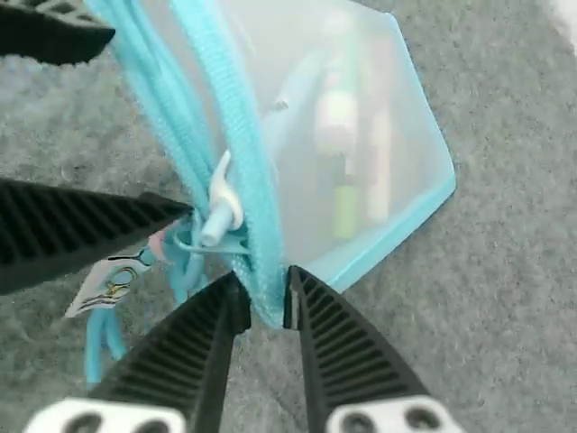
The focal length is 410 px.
Prompt: What's the range from the camera to the spot at pixel x=457, y=15?
Response: 29.5 cm, roughly.

Prompt: which one closer to camera, the spot at pixel x=477, y=48 or the spot at pixel x=474, y=382?
Response: The spot at pixel x=474, y=382 is closer to the camera.

Prompt: what is the distance from camera to the spot at pixel x=425, y=176 minus the distance to the spot at pixel x=368, y=362
Response: Around 17.4 cm, I think.

Prompt: Along the viewing direction, how far away is the spot at pixel x=531, y=157?
Response: Estimated at 28.5 cm.

Prompt: What's the distance from my viewpoint to the spot at pixel x=517, y=81?
Response: Maybe 29.6 cm.

Prompt: Roughly how far is the spot at pixel x=517, y=81 from the spot at pixel x=477, y=48 in the actual scene?
Response: I'd say 3.8 cm.

Prompt: For the log: distance between the spot at pixel x=474, y=382 and the spot at pixel x=368, y=362?
Response: About 19.2 cm apart.

